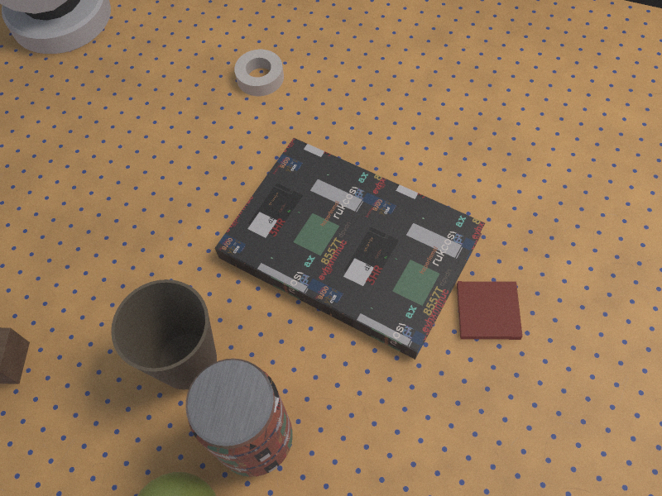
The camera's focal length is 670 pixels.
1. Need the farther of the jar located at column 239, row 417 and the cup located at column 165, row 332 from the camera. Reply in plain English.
The cup is further away.
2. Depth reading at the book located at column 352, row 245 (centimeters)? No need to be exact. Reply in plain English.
The book located at column 352, row 245 sits about 71 centimetres away.
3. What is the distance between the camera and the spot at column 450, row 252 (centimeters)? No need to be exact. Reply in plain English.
Looks like 70 centimetres.
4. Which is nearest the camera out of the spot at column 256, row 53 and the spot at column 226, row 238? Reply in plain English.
The spot at column 226, row 238 is closer to the camera.
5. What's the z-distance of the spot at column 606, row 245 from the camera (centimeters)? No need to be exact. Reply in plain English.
Its depth is about 72 centimetres.
